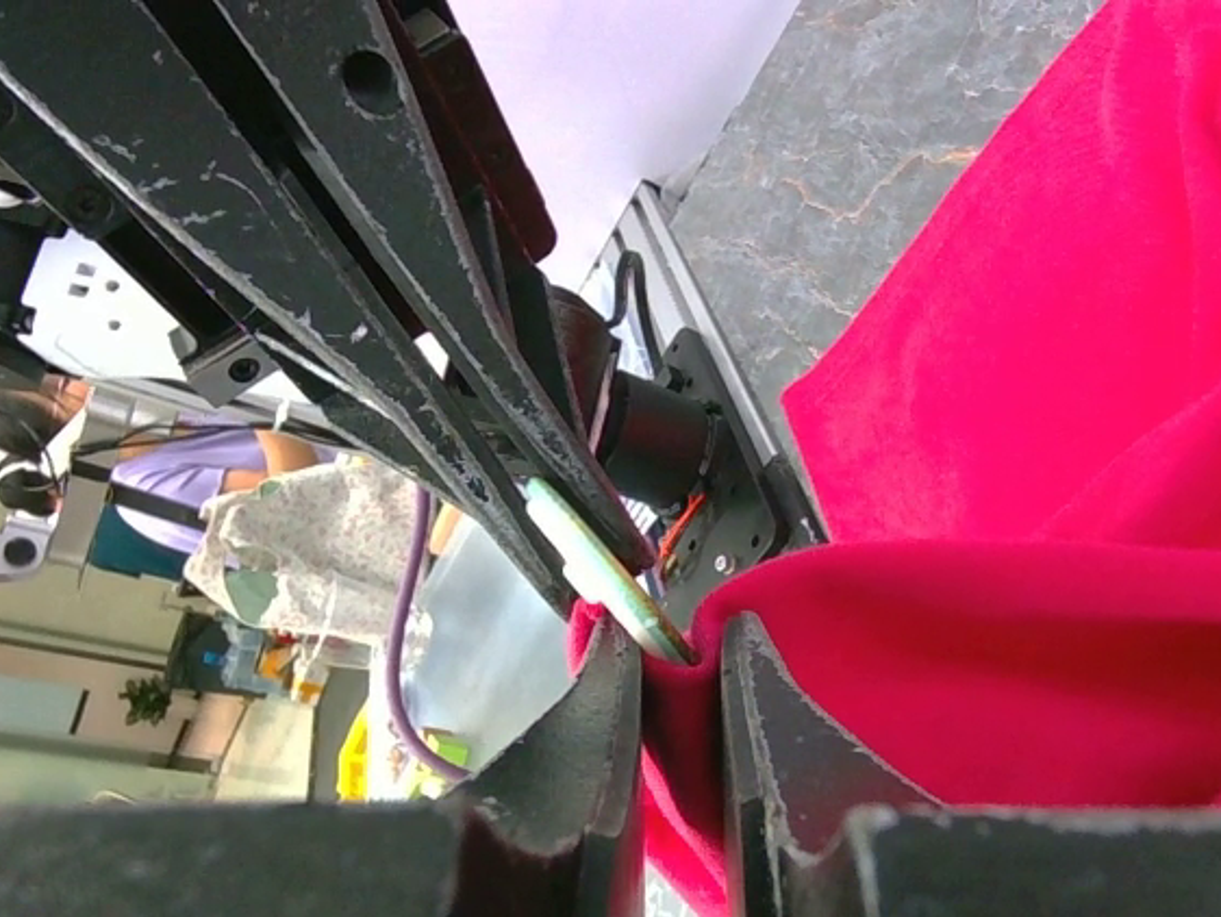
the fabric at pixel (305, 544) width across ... 7 inches
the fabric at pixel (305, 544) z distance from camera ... 34 inches
